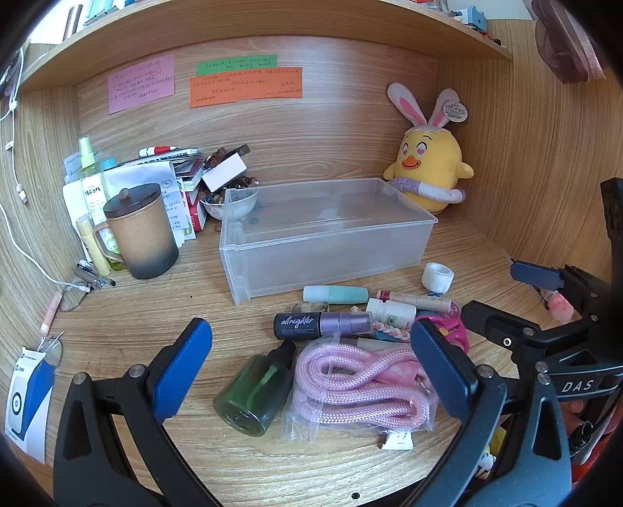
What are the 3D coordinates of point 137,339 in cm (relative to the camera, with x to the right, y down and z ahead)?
(-19.4, 9.8, 20.1)

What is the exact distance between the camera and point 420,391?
13.6 centimetres

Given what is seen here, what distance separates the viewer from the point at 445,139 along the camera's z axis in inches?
13.96

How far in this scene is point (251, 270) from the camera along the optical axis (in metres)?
0.237

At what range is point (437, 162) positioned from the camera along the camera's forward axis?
14.19 inches

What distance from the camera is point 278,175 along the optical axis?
0.457m

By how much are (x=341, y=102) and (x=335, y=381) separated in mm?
460

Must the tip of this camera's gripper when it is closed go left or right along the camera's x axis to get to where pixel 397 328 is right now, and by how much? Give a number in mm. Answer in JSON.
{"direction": "right", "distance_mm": 75}

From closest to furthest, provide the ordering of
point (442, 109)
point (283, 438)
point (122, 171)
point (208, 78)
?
point (283, 438)
point (122, 171)
point (208, 78)
point (442, 109)

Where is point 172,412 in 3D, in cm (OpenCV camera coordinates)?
(-5.1, 5.8, 6.1)

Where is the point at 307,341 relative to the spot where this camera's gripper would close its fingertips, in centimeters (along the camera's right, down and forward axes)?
(-0.3, 5.0, 8.6)

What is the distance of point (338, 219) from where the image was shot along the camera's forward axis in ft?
1.355

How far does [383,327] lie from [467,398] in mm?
145

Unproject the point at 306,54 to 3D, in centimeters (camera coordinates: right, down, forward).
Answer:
(-0.9, -36.3, 33.0)

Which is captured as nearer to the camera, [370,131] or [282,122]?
[282,122]

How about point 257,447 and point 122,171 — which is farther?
point 122,171

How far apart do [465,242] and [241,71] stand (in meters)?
0.504

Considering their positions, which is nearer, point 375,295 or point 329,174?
point 375,295

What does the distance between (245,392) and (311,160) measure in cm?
43.0

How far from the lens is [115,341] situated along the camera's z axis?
0.192 m

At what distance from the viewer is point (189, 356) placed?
0.267ft

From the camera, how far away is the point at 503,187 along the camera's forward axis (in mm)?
317

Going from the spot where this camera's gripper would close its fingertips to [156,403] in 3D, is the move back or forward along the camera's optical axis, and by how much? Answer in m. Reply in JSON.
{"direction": "back", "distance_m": 0.076}

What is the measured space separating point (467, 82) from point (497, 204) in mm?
256

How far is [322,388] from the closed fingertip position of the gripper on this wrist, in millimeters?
66

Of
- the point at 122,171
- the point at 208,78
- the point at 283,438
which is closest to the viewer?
the point at 283,438

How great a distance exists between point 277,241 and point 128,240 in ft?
0.660
